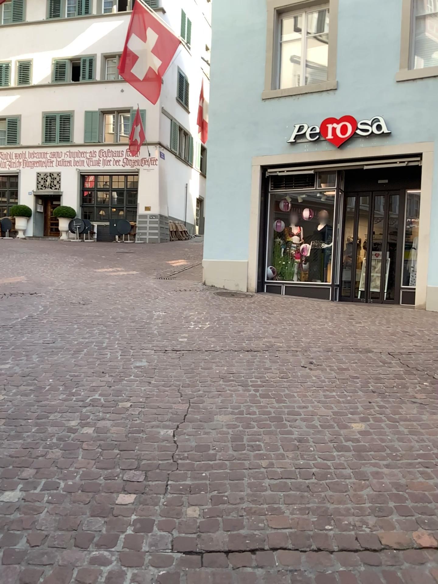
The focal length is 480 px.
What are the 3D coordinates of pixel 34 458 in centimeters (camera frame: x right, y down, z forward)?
(-105, 95, 274)

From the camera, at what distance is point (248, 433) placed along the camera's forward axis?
10.2ft

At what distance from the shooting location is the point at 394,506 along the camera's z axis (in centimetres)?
235

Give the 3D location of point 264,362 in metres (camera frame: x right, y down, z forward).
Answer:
(0.42, 0.68, 4.55)

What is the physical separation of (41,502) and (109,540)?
463 mm

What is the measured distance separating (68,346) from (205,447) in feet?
7.87

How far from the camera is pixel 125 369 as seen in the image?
13.9ft

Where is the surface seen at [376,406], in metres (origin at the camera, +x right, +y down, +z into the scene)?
(1.14, 0.84, 3.53)

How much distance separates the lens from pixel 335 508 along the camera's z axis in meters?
2.33

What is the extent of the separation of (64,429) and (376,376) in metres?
2.57

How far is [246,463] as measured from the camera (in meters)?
2.75

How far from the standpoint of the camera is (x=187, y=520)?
2.24 metres

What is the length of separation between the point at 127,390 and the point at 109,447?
911mm

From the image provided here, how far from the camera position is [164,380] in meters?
4.02

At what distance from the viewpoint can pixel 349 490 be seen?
2480 mm

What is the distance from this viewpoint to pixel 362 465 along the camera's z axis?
272 cm

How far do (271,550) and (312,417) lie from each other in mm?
1383
